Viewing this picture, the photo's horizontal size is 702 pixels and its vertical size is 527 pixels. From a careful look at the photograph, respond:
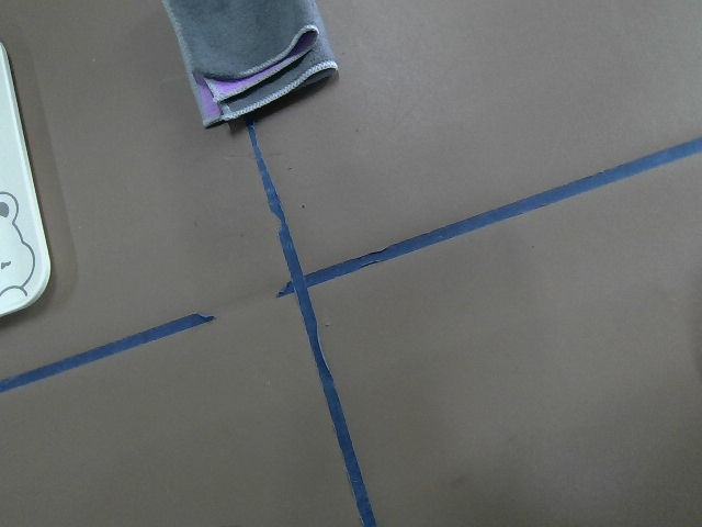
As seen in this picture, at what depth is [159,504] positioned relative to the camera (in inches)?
15.33

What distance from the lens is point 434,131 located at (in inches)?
15.39

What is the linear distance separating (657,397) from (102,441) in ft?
1.36

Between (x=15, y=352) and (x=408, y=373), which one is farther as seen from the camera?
(x=15, y=352)

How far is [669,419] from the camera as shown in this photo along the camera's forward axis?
341 mm

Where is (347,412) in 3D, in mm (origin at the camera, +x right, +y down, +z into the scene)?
(-4, 111, 375)

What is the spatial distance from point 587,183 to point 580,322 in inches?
3.94

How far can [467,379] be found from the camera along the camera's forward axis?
364 mm

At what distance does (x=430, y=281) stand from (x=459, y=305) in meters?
0.03

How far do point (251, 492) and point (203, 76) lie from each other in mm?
326

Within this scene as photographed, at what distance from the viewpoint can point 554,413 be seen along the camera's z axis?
353mm

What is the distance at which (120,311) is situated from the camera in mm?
414

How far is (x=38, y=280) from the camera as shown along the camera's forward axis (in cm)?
42.3

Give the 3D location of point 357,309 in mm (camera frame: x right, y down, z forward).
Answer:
(3, 36, 383)

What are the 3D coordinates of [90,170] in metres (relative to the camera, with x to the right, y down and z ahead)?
(-0.225, -0.078, 0.435)

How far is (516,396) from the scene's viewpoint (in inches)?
14.09

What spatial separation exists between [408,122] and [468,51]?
0.238ft

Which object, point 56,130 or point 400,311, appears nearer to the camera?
point 400,311

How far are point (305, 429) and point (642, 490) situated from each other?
23.4 cm

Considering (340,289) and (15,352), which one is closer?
(340,289)

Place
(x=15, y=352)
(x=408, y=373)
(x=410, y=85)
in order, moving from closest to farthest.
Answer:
(x=408, y=373), (x=410, y=85), (x=15, y=352)

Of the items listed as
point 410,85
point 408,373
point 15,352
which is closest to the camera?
point 408,373

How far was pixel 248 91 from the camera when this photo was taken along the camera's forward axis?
406 mm
